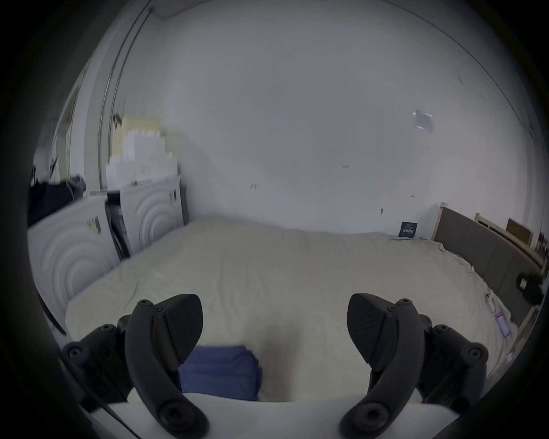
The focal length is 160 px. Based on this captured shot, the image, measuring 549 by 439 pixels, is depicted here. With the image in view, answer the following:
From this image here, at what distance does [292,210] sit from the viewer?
45.80 inches

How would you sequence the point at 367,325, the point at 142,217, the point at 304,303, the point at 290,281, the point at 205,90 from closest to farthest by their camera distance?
the point at 367,325, the point at 304,303, the point at 290,281, the point at 142,217, the point at 205,90

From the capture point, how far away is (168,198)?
3.321 feet

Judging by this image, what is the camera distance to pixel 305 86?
2.790 ft

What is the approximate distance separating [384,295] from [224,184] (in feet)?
3.992

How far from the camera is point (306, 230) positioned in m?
1.188

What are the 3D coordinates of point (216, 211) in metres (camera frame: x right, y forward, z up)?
(-0.477, 1.274, 0.073)

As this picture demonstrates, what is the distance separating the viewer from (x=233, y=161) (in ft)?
3.673

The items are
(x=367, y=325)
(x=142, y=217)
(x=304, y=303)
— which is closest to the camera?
(x=367, y=325)

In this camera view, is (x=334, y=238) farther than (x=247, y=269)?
Yes

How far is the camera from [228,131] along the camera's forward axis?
104.8 centimetres

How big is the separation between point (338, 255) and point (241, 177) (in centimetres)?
84.4

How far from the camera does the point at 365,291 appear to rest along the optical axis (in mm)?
529

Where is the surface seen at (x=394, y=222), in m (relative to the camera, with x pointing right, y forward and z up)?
(0.936, 1.051, -0.018)

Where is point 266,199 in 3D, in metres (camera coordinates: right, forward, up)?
(-0.059, 1.170, 0.152)

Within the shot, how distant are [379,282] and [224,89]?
1.549m

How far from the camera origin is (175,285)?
1.666 ft

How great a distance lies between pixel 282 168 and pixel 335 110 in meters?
0.560

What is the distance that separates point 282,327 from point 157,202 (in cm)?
104.5

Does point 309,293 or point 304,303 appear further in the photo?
point 309,293

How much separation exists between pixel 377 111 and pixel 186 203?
1.696 metres

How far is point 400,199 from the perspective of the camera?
99.0 cm

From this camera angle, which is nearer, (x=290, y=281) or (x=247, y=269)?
(x=290, y=281)
